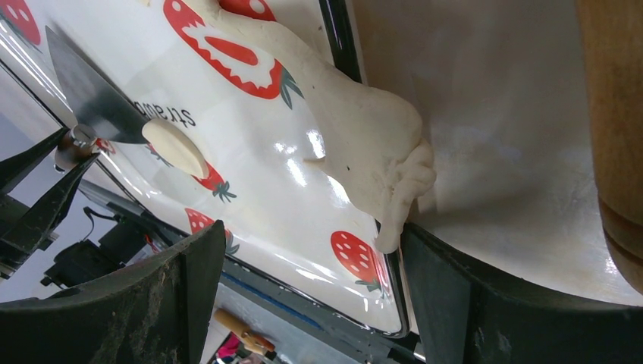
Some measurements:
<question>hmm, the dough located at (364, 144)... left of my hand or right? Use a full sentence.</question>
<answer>Relative to the gripper, the dough located at (364, 144) is on the right.</answer>
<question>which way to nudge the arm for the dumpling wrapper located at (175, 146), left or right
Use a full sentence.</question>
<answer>To grasp the dumpling wrapper located at (175, 146), the jaws have to slide left.</answer>
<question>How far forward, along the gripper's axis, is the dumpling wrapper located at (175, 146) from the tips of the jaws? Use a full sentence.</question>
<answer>The approach depth from the fingertips to the dumpling wrapper located at (175, 146) is about 3.1 inches.</answer>
